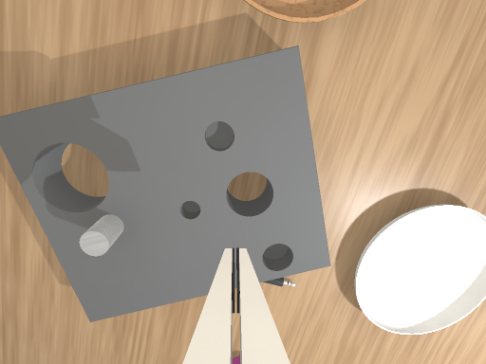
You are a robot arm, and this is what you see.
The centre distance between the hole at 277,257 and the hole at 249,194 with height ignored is 6.0 centimeters.
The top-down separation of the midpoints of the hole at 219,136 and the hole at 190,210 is 5.9 centimeters.
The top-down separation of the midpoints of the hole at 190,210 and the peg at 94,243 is 6.0 centimeters.
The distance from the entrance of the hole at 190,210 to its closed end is 1.3 centimeters.
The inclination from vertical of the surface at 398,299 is 90 degrees.
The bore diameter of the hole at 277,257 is 2.6 centimeters.
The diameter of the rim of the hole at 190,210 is 1.5 centimeters.
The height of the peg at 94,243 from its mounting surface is 2.6 centimeters.
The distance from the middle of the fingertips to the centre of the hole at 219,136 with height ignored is 5.8 centimeters.
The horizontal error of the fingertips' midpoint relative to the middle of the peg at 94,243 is 9.1 centimeters.
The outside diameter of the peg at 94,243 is 1.8 centimeters.
